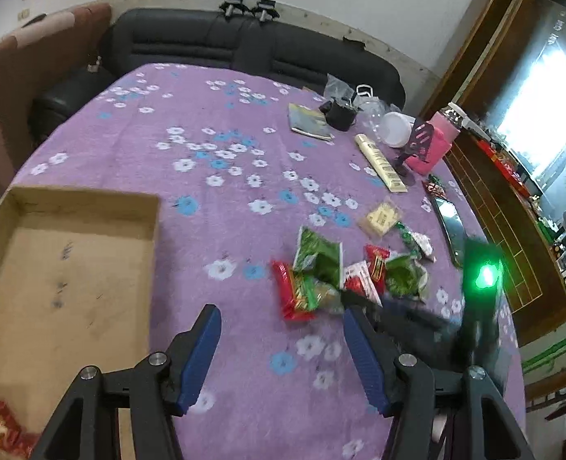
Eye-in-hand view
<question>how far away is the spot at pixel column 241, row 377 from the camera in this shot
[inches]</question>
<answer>~6.8 inches</answer>
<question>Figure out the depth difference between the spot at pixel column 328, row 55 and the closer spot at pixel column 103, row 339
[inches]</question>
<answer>~38.9 inches</answer>
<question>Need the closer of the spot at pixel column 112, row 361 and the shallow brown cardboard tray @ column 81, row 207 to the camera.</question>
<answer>the spot at pixel column 112, row 361</answer>
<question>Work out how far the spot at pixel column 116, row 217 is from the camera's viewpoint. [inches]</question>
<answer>~8.3 inches</answer>
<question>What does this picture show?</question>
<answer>Black robot grippers reach over a table with a flowered cloth, where small snack packets, a box and other household items are laid out.</answer>
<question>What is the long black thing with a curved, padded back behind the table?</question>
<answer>It is a sofa.</answer>
